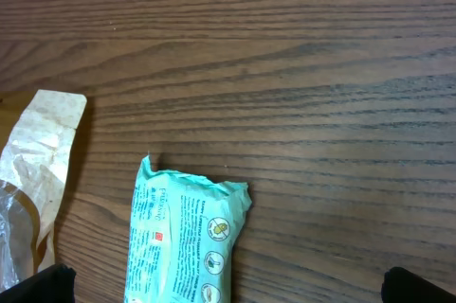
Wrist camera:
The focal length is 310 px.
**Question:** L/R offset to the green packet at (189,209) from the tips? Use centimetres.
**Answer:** 2.7 centimetres to the left.

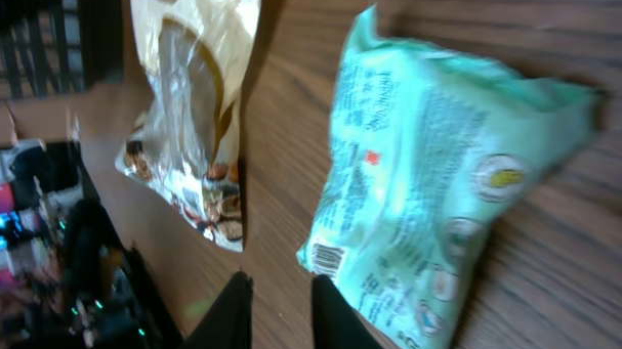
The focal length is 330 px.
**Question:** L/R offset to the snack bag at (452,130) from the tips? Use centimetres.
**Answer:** 4.5 centimetres to the right.

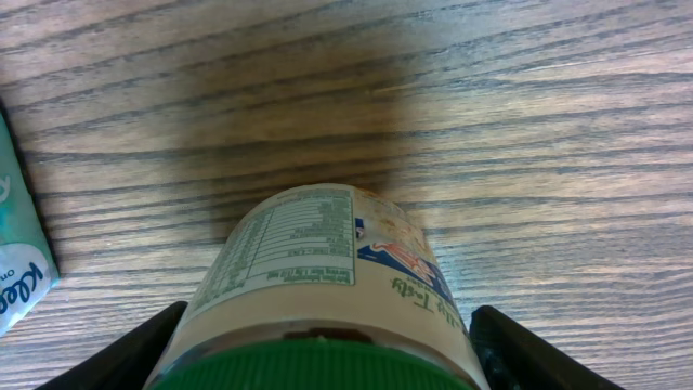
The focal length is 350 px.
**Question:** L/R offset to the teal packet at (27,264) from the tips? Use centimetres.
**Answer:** 9.2 centimetres to the left.

